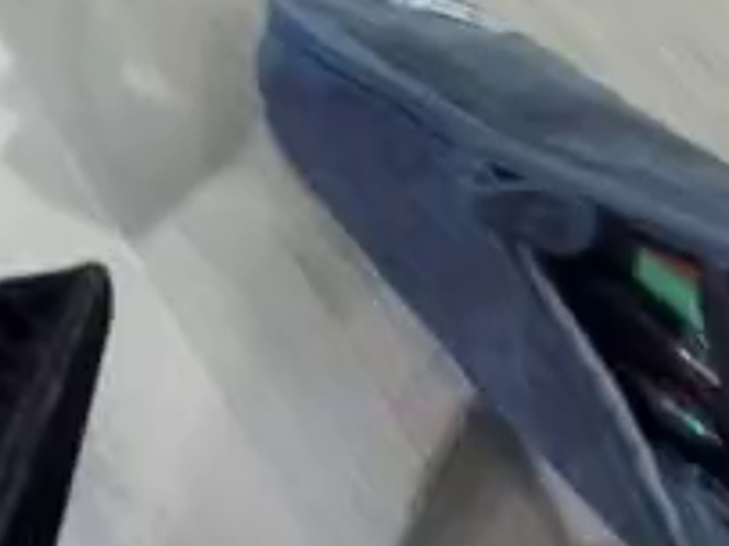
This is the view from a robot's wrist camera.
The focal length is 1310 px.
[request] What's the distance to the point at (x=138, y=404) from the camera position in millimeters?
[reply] 454
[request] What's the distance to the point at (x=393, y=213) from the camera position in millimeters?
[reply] 380
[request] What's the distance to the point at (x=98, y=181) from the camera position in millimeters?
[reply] 468
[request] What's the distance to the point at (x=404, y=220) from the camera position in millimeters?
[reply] 379
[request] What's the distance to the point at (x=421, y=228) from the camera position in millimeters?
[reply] 371
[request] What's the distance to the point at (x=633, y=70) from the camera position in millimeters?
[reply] 421
